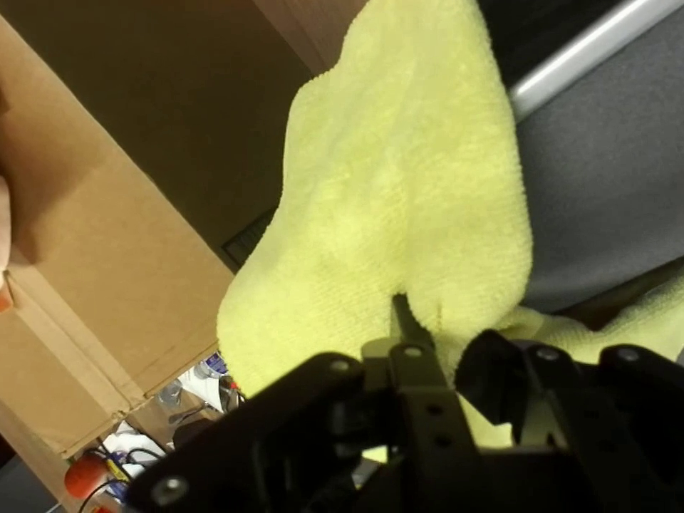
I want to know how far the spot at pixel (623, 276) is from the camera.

0.157 m.

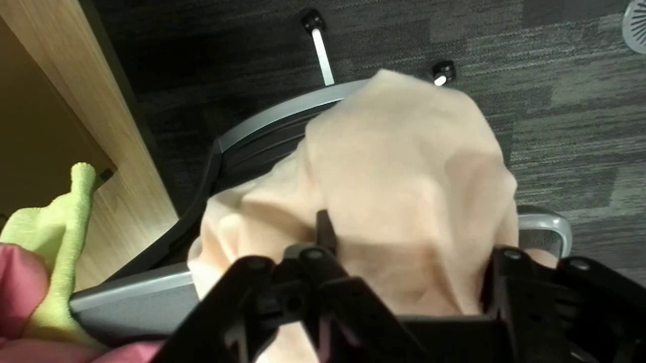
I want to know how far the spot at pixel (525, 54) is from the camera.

1.152 m.

